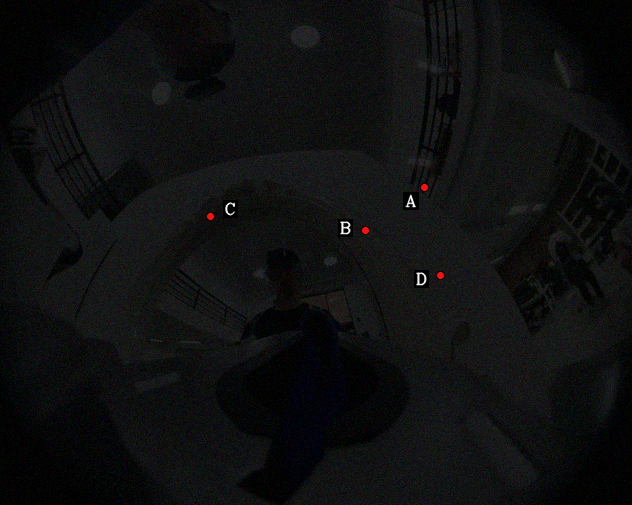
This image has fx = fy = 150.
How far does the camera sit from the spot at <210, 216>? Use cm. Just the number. 33.3
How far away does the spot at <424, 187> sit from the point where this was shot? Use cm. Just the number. 243.8
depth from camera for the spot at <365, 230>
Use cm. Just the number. 21.0
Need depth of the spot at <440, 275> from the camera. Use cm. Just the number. 17.9
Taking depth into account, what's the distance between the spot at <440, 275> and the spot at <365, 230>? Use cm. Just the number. 13.1
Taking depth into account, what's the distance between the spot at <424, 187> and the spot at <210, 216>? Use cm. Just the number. 346.4
